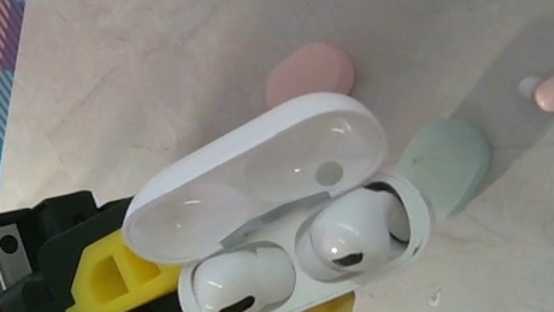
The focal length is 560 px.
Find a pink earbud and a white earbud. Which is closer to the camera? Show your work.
Pink earbud: pixel (553, 94), depth ≈ 27.9 cm
White earbud: pixel (248, 280), depth ≈ 12.1 cm
Compare the depths: 12.1 < 27.9
Answer: white earbud
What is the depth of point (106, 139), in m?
0.52
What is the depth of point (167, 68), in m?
0.47
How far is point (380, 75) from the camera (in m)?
0.35
